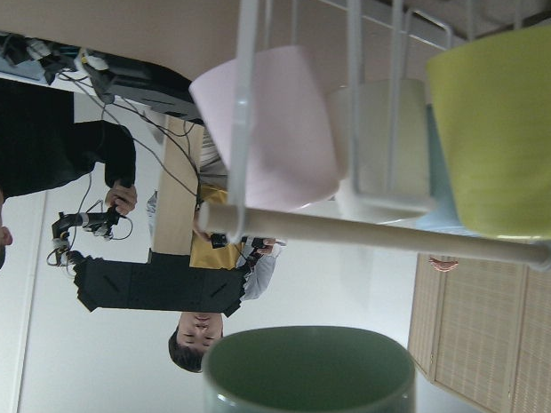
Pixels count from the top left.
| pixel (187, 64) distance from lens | 0.473 meters |
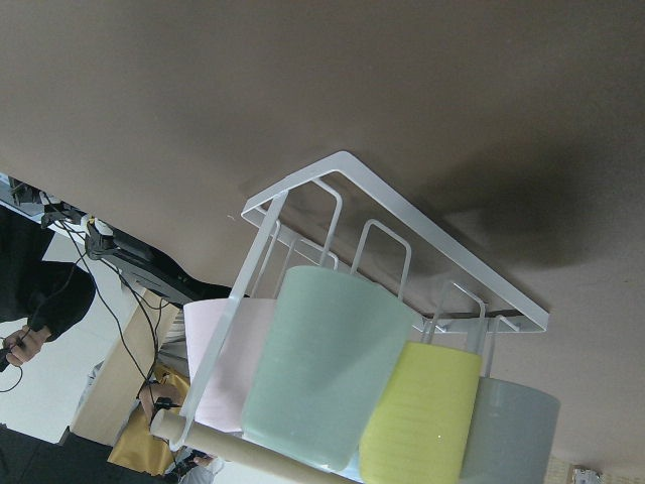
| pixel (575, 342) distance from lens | 0.403 meters |
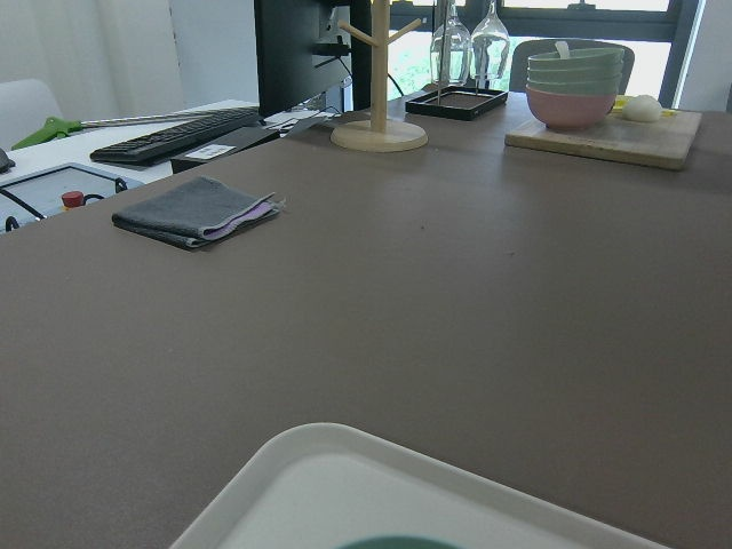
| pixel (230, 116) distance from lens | 1.300 meters |
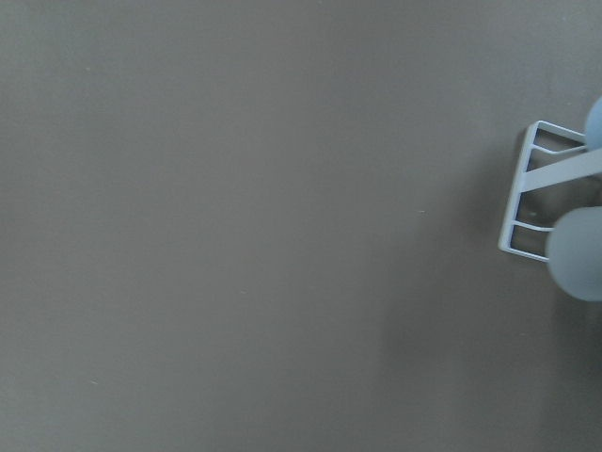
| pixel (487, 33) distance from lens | 0.450 meters |
